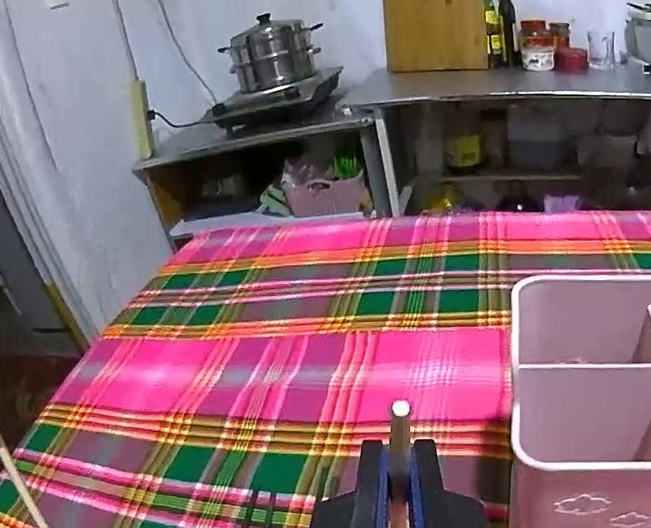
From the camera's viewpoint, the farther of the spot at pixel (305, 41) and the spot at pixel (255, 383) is the spot at pixel (305, 41).
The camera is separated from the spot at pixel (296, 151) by 1.45 m.
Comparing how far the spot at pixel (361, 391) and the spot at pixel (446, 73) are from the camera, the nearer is the spot at pixel (361, 391).
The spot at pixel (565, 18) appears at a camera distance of 1.32 m.
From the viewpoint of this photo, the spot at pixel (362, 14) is 1.53 m away.
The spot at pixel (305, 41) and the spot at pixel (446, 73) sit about 0.43 m from each other.
